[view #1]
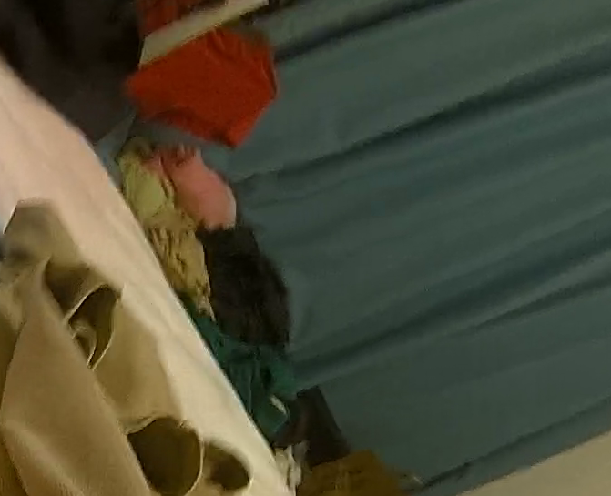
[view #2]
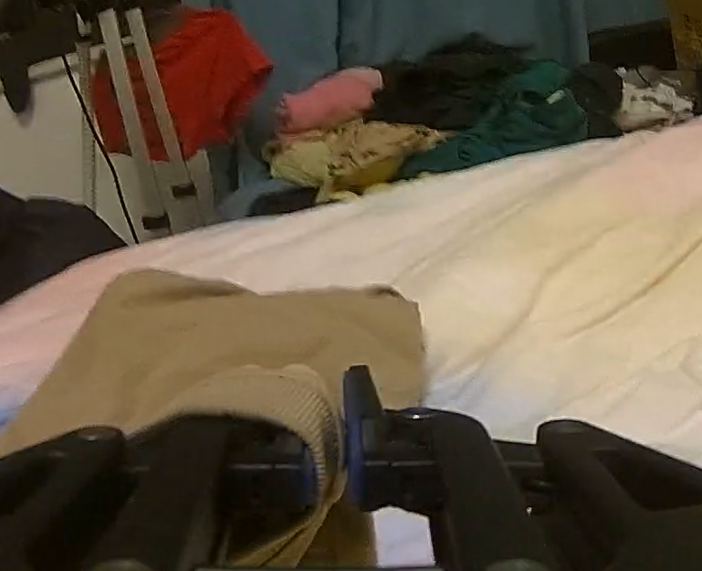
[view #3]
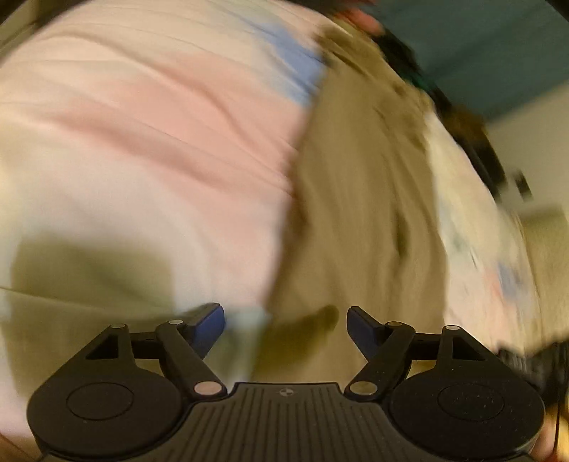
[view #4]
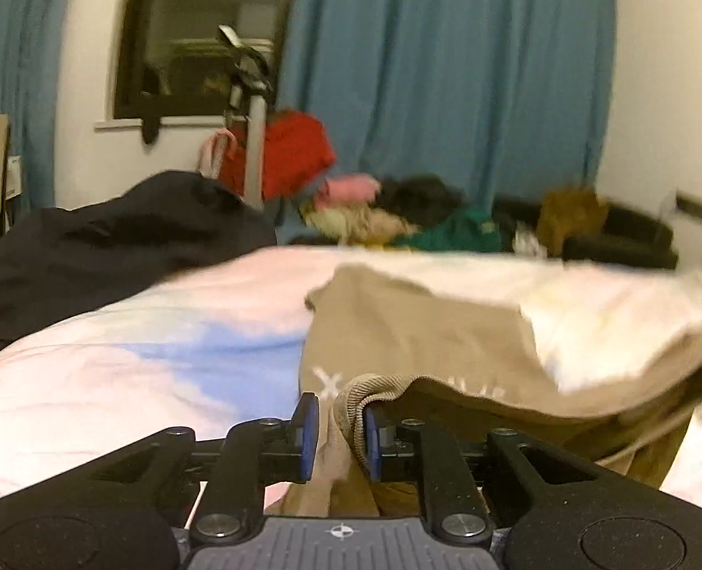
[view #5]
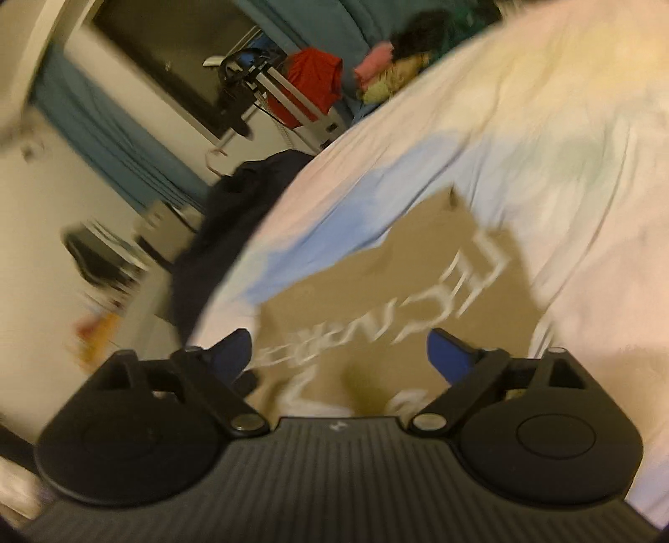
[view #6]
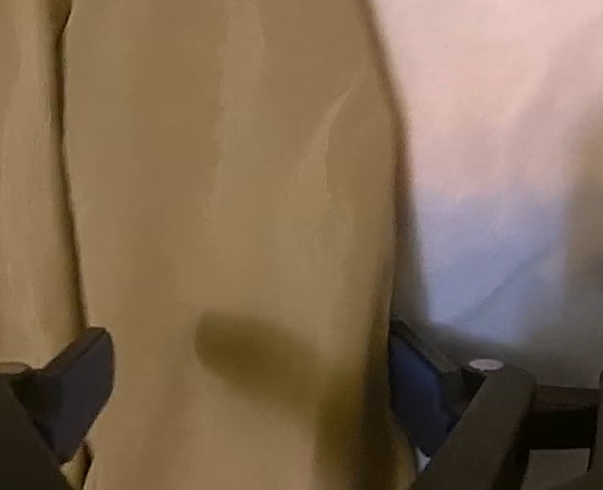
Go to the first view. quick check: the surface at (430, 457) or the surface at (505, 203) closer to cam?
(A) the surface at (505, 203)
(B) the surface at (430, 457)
(A)
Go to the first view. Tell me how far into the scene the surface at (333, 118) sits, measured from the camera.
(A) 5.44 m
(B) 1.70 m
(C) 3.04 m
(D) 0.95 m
(B)
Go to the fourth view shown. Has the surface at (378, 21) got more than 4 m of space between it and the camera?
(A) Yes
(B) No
(B)
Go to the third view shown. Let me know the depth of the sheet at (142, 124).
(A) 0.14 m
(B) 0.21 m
(A)
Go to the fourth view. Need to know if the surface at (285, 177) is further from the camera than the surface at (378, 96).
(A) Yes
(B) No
(B)
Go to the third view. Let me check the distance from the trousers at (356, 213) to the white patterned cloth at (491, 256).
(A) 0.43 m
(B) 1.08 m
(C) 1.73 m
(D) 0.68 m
(D)
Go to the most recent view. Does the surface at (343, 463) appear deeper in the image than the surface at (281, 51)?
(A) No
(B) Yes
(A)
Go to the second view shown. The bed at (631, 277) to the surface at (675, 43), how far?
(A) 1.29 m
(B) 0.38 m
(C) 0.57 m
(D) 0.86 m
(A)
